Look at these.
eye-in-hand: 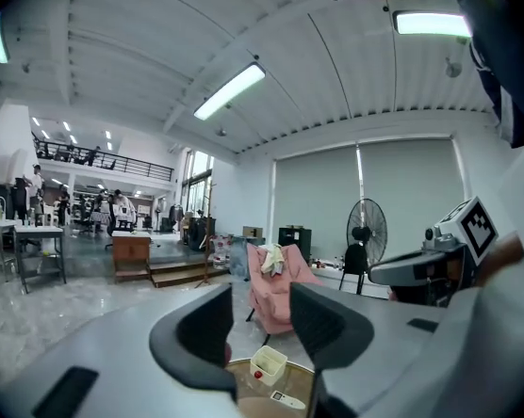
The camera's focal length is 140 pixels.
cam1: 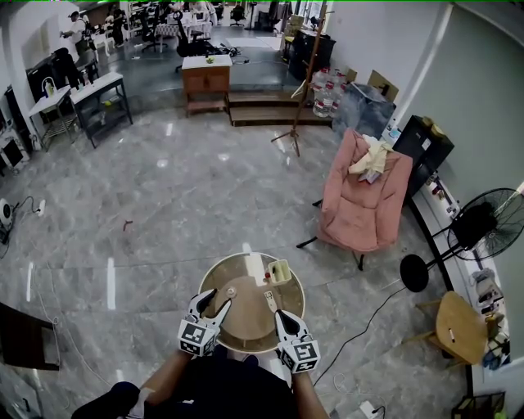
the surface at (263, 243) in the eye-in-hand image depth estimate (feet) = 9.6
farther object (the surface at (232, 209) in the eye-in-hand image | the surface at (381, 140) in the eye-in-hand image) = surface at (232, 209) in the eye-in-hand image
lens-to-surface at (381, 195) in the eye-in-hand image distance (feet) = 6.4
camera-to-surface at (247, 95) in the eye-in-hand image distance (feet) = 5.9
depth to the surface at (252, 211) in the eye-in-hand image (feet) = 10.8
